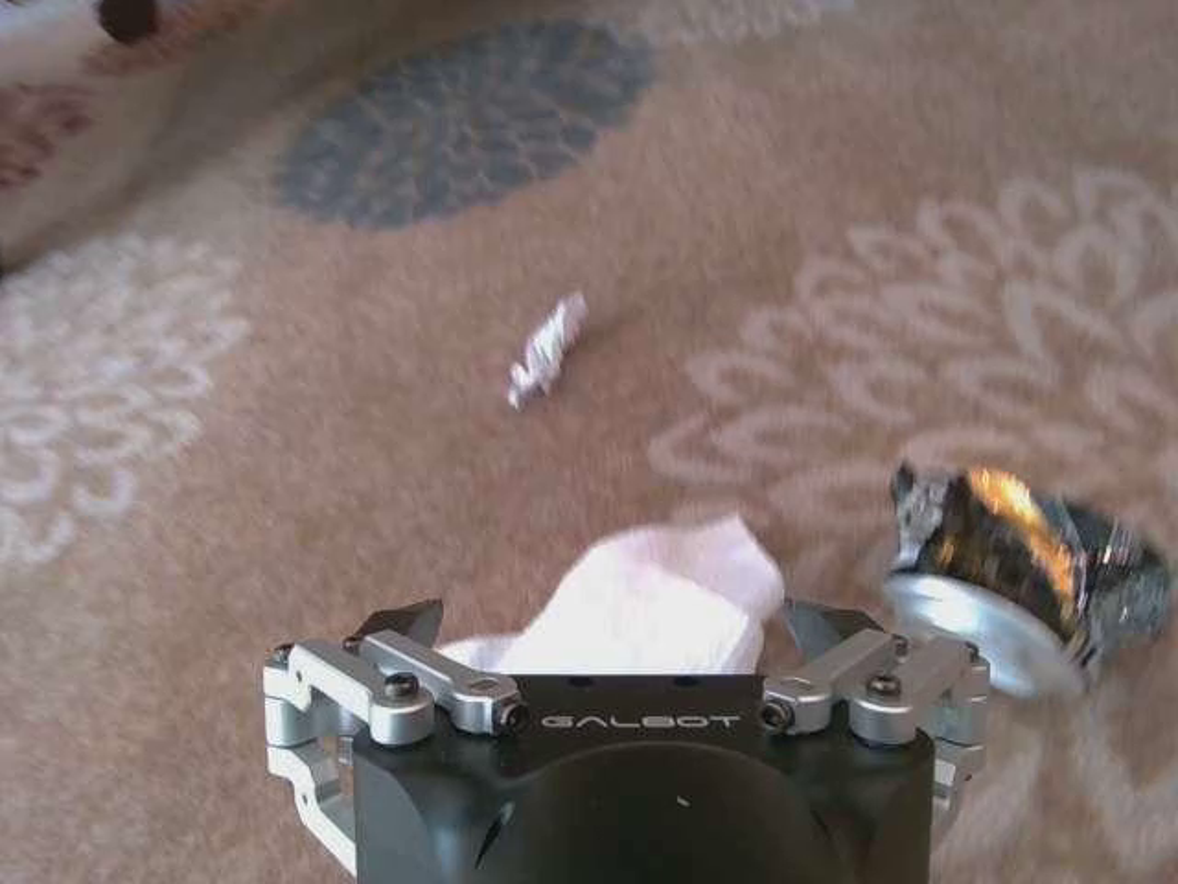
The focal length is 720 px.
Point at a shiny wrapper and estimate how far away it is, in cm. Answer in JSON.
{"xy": [1026, 562], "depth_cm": 25.5}
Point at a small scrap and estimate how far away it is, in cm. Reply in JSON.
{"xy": [545, 350], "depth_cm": 40.9}
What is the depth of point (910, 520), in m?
0.257
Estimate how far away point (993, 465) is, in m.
0.314
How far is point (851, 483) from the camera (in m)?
0.326
